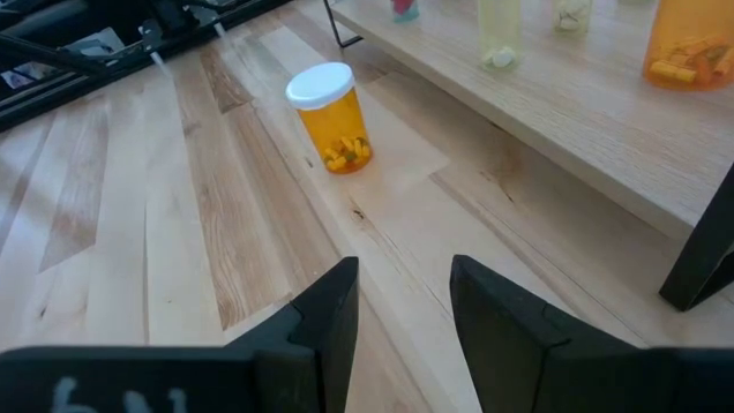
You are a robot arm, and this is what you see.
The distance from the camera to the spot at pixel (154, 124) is 44.3 centimeters.
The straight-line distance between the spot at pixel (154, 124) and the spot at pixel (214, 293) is 30.1 centimeters.
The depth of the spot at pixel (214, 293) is 23.5 centimeters.
